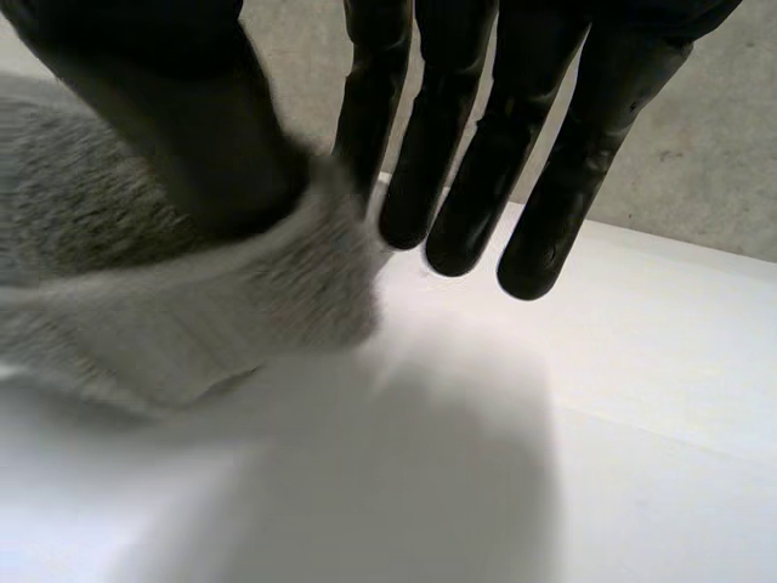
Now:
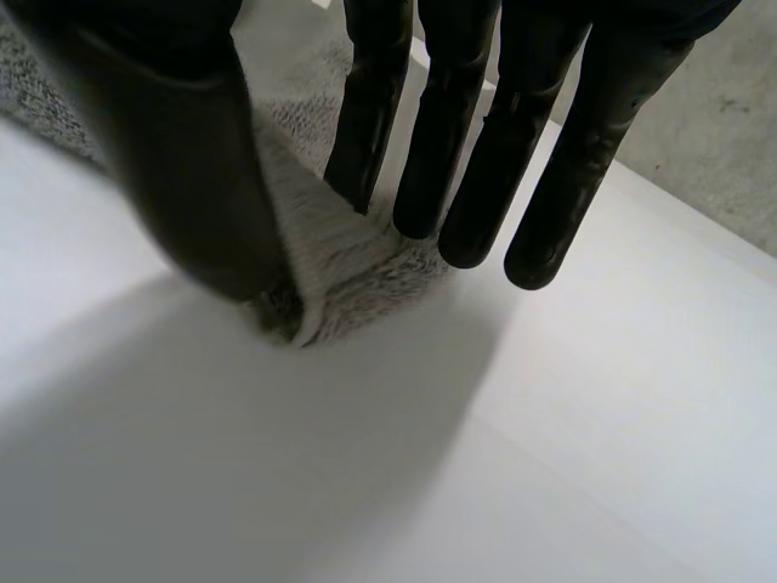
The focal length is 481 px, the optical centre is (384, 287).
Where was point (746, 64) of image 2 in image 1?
[665, 124]
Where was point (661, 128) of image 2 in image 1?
[620, 186]
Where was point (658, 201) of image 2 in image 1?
[646, 243]
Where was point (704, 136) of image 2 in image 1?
[657, 182]
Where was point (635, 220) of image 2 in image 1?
[640, 264]
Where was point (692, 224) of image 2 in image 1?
[682, 252]
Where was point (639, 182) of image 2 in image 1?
[623, 233]
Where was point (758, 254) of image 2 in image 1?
[742, 259]
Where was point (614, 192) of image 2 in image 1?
[612, 247]
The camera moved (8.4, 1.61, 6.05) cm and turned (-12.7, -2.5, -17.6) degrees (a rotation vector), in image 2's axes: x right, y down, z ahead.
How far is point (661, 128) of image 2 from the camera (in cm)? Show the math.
In image 1: (620, 186)
Lens distortion: small
With the camera's turn undone = (620, 186) rotated by (12.7, 2.5, 17.6) degrees = (699, 154)
Disparity in x = 699 − 661 = 38 px
Pixels from centre = 699 − 384 = 315 px
Depth = (focal length × move right − pixels from centre × move ahead) ÷ disparity = (481 × 8.4 − 315 × 6.05) ÷ 38 = (4040.4 − 1905.75) ÷ 38 = 2134.65 ÷ 38 = 56.2 cm
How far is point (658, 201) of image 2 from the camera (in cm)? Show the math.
In image 1: (646, 243)
Lens distortion: small
With the camera's turn undone = (646, 243) rotated by (12.7, 2.5, 17.6) degrees = (699, 222)
Disparity in x = 699 − 658 = 41 px
Pixels from centre = 699 − 384 = 315 px
Depth = (focal length × move right − pixels from centre × move ahead) ÷ disparity = (481 × 8.4 − 315 × 6.05) ÷ 41 = (4040.4 − 1905.75) ÷ 41 = 2134.65 ÷ 41 = 52.1 cm
